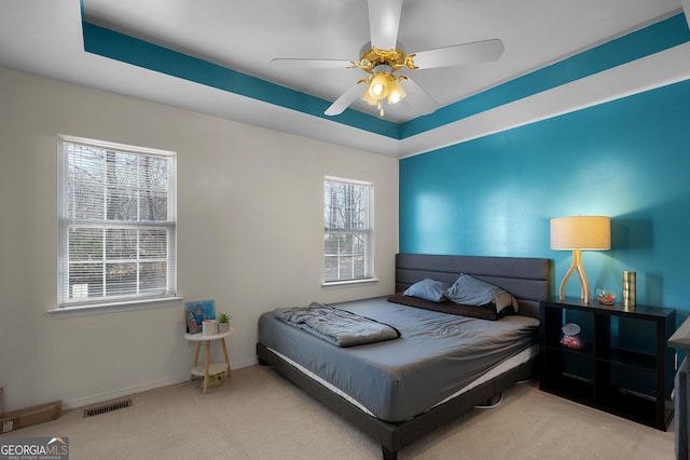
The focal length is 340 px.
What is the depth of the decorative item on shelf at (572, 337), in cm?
280.9
